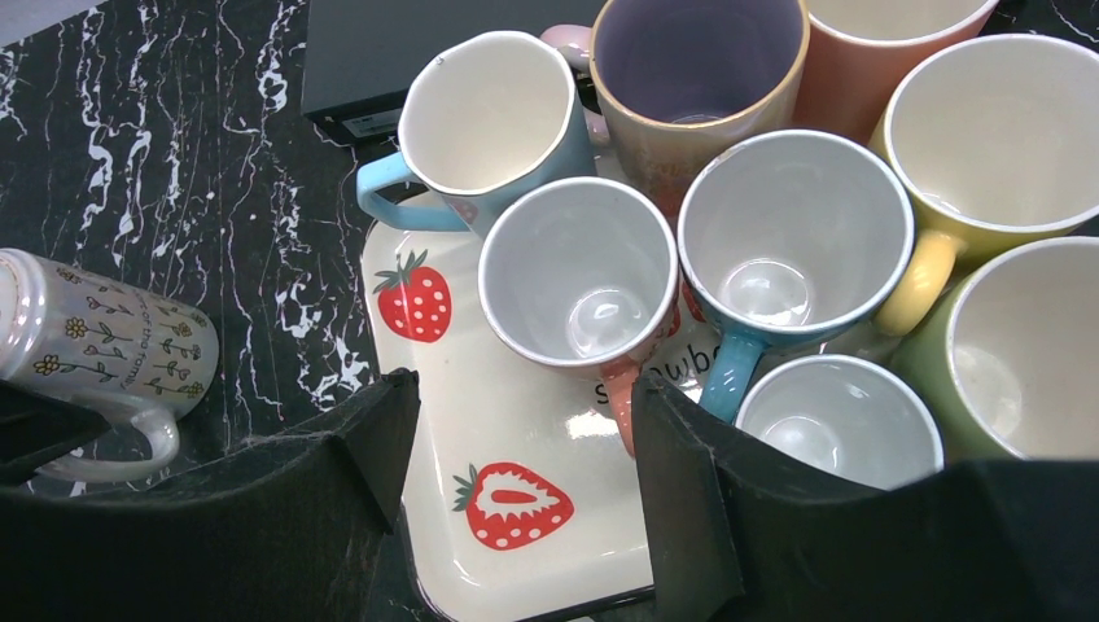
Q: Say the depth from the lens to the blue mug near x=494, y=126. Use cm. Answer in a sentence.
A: The blue mug near x=494, y=126 sits 26.4 centimetres from the camera.
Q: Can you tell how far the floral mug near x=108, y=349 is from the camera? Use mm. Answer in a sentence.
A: Relative to the camera, the floral mug near x=108, y=349 sits at a depth of 305 millimetres.
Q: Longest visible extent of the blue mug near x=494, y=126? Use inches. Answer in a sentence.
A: Along its longest axis, the blue mug near x=494, y=126 measures 4.6 inches.
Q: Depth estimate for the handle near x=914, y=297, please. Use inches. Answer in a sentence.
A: From where the picture was taken, the handle near x=914, y=297 is about 7.9 inches away.
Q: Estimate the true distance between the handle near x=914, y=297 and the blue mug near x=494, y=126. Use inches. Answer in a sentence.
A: The estimated distance from the blue mug near x=494, y=126 to the handle near x=914, y=297 is 7.4 inches.
